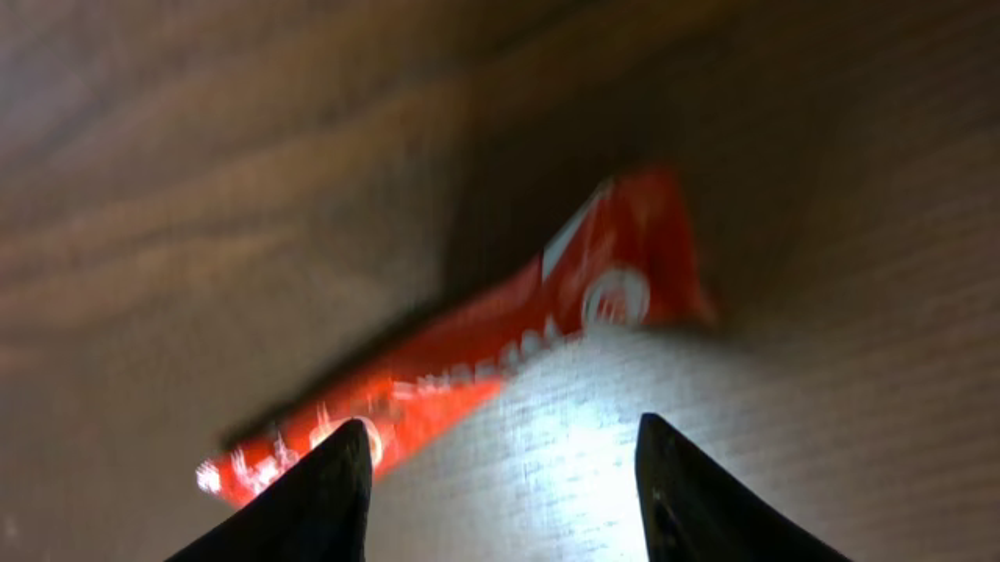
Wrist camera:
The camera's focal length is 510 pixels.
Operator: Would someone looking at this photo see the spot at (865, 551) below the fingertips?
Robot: yes
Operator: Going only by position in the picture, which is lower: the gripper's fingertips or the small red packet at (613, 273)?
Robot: the gripper's fingertips
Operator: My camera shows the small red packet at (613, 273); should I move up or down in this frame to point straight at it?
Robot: up
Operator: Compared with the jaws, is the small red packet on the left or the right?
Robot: right
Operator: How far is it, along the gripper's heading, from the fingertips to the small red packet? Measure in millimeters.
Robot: 17 mm
